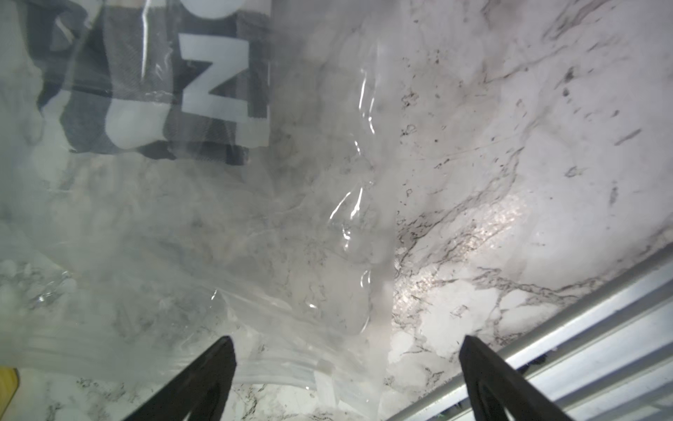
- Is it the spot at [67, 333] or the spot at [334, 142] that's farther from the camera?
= spot at [67, 333]
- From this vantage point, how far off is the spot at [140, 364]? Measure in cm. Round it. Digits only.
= 24
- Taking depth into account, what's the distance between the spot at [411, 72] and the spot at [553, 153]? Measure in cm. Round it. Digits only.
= 9
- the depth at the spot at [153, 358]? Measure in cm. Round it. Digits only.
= 23
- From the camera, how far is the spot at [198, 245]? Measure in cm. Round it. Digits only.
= 19
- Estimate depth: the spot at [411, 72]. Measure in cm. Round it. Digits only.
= 13
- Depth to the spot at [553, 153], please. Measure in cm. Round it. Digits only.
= 13
